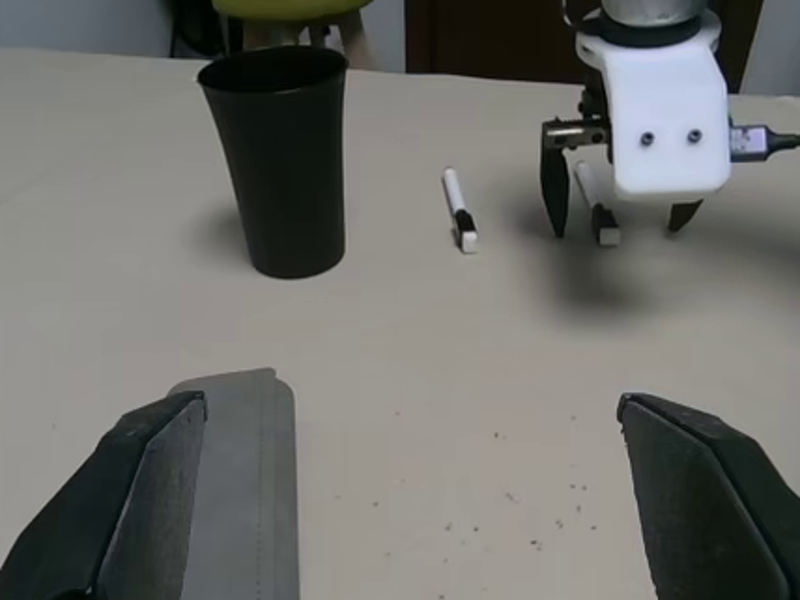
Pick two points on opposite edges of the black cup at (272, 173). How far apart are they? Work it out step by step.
Actual size: about 13.1 cm
Edge pixels: (272, 49), (272, 275)
Size in the image = 275 - 49 = 226 px
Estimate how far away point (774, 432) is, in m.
0.315
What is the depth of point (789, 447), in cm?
30.8
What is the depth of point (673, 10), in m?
0.321
